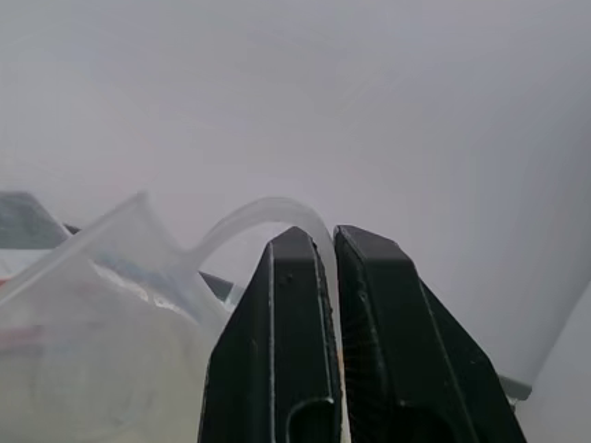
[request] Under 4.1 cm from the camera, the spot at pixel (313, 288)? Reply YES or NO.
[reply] NO.
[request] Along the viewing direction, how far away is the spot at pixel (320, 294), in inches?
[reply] About 2.9 in.
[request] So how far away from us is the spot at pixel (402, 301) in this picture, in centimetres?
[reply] About 7.1 cm.
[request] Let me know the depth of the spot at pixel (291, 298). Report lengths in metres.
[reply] About 0.071 m.
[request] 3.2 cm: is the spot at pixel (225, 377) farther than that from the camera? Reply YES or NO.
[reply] YES.
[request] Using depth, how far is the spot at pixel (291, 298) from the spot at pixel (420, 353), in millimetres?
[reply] About 17 mm.
